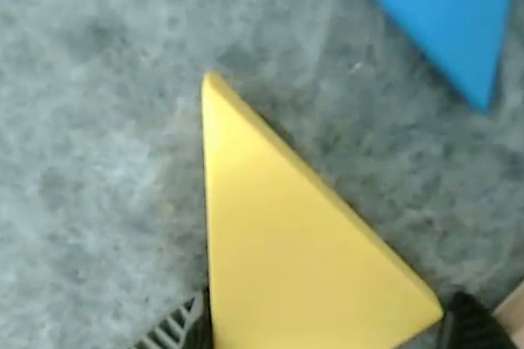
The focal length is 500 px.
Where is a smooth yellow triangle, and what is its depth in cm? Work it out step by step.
Pixel: (313, 298)
Edges: (209, 262), (394, 254)
Apparent size = sqrt((394 - 209)^2 + (262 - 254)^2) = 185 px
Actual size ≈ 4.0 cm
Distance from the camera = focal length * actual size / apparent size = 500 * 4.0 / 185 = 10.8 cm
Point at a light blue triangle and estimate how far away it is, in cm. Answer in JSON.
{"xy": [452, 13], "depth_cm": 8.0}
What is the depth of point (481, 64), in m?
0.084
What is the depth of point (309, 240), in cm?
10.5
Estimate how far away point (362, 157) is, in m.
0.100
